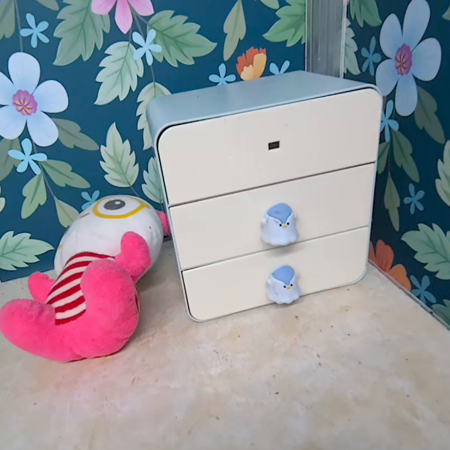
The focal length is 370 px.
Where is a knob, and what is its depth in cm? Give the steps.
Location: (277, 222)
Opposite edges: (279, 203), (279, 245)
Size in pixels = 245 − 203 = 42 px
True size ≈ 3.3 cm
Depth = focal length × true size ÷ size in pixels = 370 × 3.3 ÷ 42 = 29.1 cm
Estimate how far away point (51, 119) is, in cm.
43.0
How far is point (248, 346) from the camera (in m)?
0.31
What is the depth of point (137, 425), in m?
0.26
